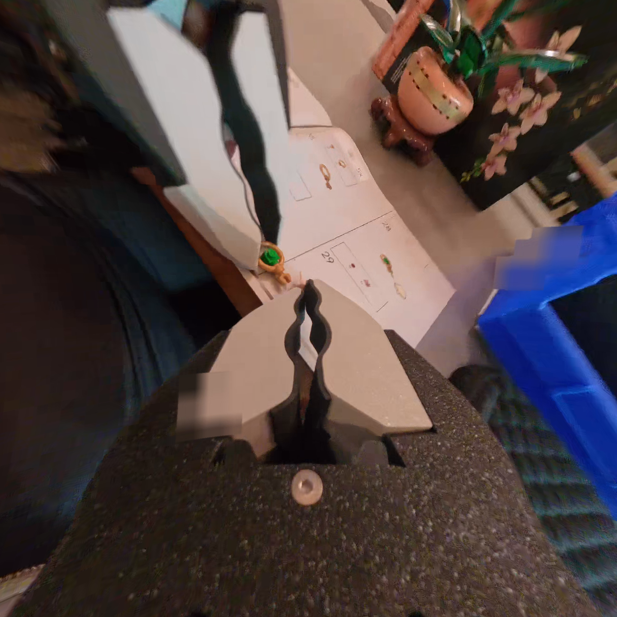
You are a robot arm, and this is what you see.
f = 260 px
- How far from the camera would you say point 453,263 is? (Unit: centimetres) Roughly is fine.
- 26cm from the camera.
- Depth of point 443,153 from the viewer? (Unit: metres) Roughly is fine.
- I'd say 0.36m.
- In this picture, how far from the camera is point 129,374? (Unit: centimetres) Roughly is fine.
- The depth is 15cm.
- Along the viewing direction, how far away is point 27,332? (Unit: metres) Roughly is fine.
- 0.11m.
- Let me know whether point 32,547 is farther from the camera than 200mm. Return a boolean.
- False
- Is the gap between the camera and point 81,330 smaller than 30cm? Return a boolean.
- True
